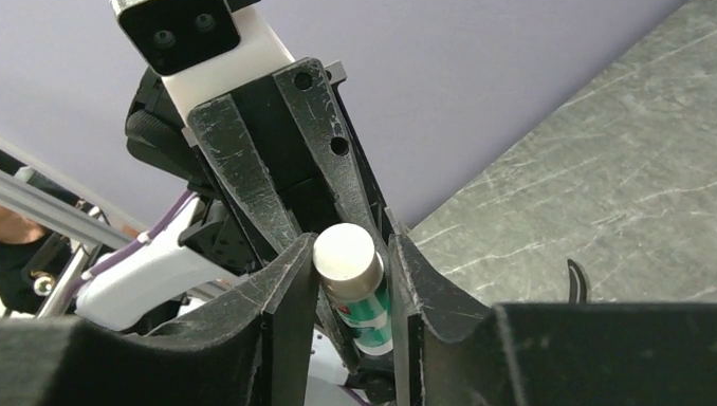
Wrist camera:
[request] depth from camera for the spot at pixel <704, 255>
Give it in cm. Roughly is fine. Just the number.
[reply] 45
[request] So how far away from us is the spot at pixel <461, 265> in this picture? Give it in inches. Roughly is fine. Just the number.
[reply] 27
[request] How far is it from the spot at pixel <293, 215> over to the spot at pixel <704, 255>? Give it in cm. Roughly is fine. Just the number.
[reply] 46
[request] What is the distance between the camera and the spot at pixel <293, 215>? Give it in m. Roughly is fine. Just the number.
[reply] 0.19
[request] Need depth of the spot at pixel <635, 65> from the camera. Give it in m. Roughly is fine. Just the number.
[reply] 0.64
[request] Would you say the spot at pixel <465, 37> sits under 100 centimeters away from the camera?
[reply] Yep
